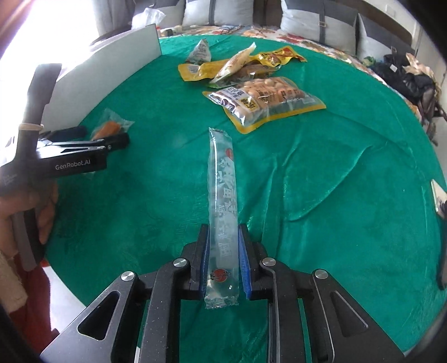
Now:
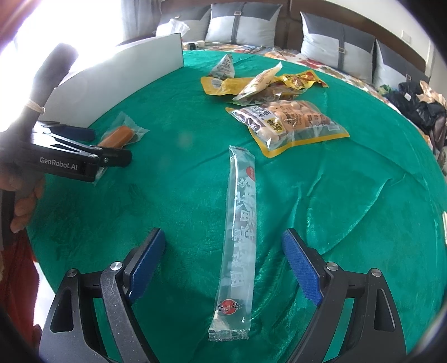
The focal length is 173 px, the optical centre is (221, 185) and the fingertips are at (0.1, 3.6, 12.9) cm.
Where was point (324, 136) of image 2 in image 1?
[299, 110]
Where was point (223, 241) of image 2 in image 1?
[208, 213]
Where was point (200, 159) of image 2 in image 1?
[183, 141]
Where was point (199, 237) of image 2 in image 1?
[187, 210]
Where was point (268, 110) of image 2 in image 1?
[242, 90]
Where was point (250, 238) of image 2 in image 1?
[233, 213]
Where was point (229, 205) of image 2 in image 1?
[211, 184]
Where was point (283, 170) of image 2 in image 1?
[259, 144]
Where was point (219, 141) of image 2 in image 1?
[199, 123]
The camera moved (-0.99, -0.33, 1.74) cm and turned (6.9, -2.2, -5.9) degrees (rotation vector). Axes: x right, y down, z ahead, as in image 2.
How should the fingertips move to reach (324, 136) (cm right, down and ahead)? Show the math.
In image 1: (299, 110)
Lens distortion: too large to triangulate
Estimated depth ≈ 17.8 cm
Right of the camera ≈ 12.6 cm
Down from the camera ≈ -5.9 cm
From the fingertips = (right, down, depth) - fingertips = (12.6, -5.9, 17.8) - (0.1, 3.6, 12.9) = (12.5, -9.5, 4.9) cm
Is that point where the fingertips would close? no
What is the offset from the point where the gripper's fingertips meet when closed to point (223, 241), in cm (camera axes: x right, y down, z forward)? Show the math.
In image 1: (208, 213)
Lens distortion: too large to triangulate
Estimated depth ≈ 11.8 cm
Right of the camera ≈ 0.2 cm
Down from the camera ≈ 4.0 cm
From the fingertips = (right, down, depth) - fingertips = (0.2, 4.0, 11.8) - (0.1, 3.6, 12.9) = (0.1, 0.4, -1.1) cm
Is that point where the fingertips would close? yes
